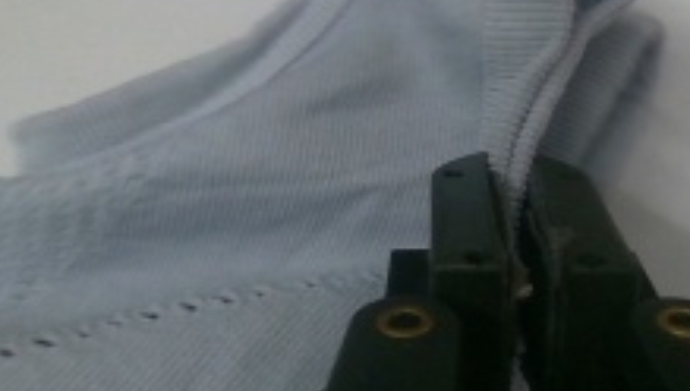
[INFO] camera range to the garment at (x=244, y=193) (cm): 15
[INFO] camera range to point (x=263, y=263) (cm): 14
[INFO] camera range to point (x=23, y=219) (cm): 16
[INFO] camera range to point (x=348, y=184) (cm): 15
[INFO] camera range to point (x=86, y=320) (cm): 14
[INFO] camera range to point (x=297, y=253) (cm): 14
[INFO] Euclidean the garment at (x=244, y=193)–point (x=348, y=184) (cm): 2
